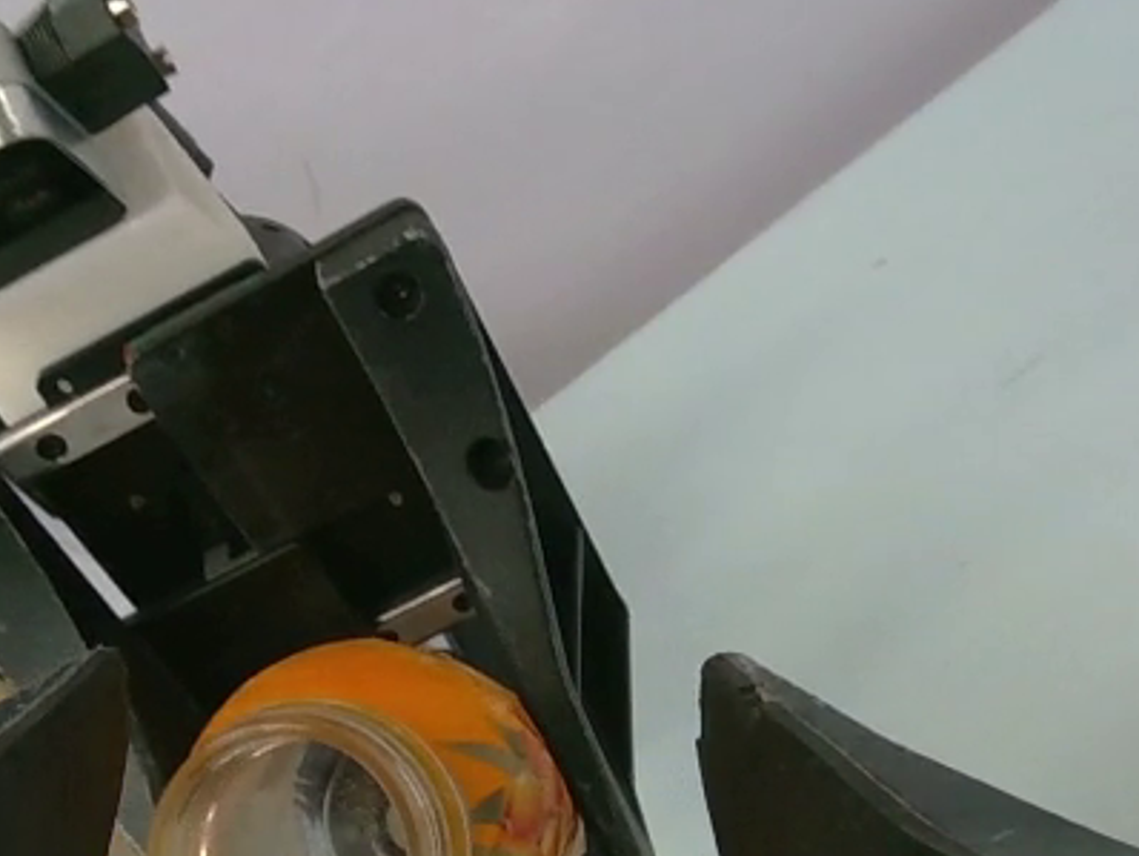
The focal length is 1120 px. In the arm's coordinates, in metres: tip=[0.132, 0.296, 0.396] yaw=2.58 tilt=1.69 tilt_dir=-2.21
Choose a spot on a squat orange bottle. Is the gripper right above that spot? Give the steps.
Squat orange bottle: at (364, 831)
Spot straight below the gripper: (509, 768)
Error right in the image ≈ -0.023 m
Error up in the image ≈ -0.005 m
Image right, in the arm's axes = (cos(yaw), sin(yaw)) = (cos(2.58), sin(2.58)) = (-0.846, 0.533)
Image up, in the arm's axes = (-sin(yaw), cos(yaw)) = (-0.533, -0.846)
Move = error right · image right + error up · image up = -0.023 · (-0.846, 0.533) + (-0.005) · (-0.533, -0.846) = (0.022, -0.008) m
New position = tip + move = (0.132, 0.296) + (0.022, -0.008) = (0.154, 0.288) m
Distance to move = √(0.022² + (-0.008)²) = 0.023 m
Lined up (within 0.02 m)? 0.023 ≥ 0.02, so no
